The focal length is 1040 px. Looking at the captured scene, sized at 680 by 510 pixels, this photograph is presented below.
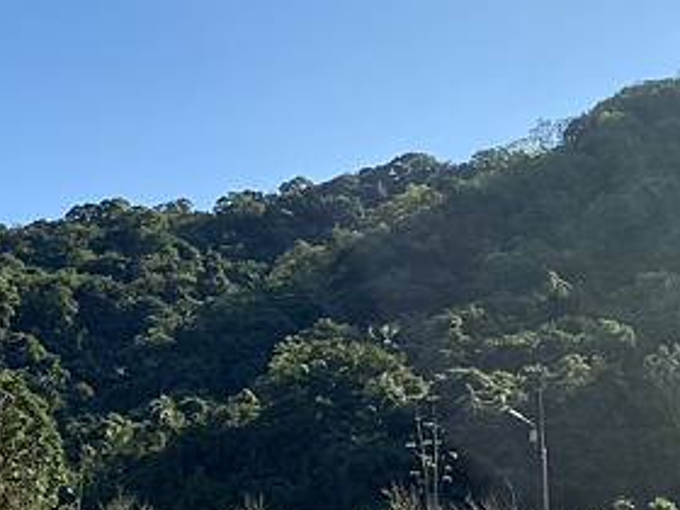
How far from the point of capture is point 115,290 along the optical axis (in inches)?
2527

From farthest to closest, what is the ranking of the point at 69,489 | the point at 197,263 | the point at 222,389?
the point at 197,263 → the point at 222,389 → the point at 69,489

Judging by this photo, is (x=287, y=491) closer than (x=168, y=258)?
Yes

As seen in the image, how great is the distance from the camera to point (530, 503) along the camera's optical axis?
46387mm

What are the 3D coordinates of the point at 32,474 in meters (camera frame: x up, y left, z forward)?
(-6.98, 9.76, 32.09)

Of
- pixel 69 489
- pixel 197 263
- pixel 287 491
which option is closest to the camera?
pixel 69 489

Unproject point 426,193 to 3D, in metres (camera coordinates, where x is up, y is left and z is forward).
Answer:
(4.55, -6.36, 79.66)

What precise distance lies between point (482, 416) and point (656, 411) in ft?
25.0

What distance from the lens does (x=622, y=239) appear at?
6186cm

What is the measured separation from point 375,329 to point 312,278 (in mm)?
9129

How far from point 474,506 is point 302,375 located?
14.6 meters

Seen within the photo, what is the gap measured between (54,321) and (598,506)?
3069 centimetres

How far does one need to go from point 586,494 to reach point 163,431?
2153 centimetres

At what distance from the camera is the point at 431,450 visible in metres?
47.8

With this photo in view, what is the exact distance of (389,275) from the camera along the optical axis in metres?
69.5

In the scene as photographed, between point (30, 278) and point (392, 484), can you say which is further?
point (30, 278)

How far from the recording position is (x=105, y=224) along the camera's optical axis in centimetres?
7600

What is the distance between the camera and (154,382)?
61.7 meters

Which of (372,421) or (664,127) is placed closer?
(372,421)

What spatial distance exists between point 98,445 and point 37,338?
7.00m

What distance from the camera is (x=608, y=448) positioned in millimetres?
47329

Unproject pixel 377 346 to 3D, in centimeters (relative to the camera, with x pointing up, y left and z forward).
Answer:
(-515, -208, 5878)

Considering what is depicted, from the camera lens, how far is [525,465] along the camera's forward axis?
159ft
